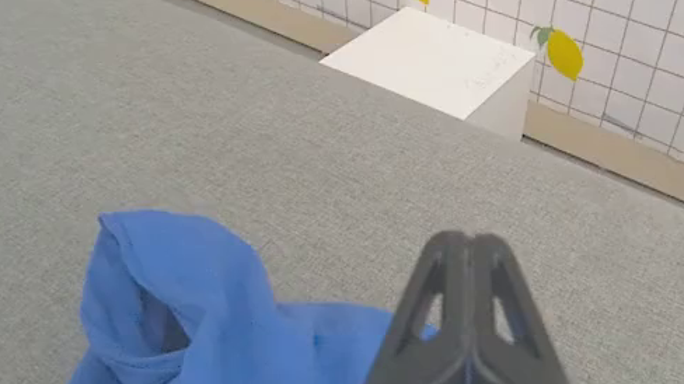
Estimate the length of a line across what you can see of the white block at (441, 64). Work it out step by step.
Physical size ≈ 22.5 cm
Edge pixels: (362, 35), (527, 97)
Size in the image = √((527 − 362)² + (97 − 35)²) = 176 px
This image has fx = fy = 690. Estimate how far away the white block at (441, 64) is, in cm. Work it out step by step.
Depth = focal length × physical size / size in the image = 690 × 22.5 / 176 = 88.2 cm
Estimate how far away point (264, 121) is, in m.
0.404
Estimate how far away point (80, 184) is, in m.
0.349
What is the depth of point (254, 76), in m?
0.450
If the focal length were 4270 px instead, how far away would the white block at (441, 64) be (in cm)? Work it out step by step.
Depth = focal length × physical size / size in the image = 4270 × 22.5 / 176 = 545.9 cm
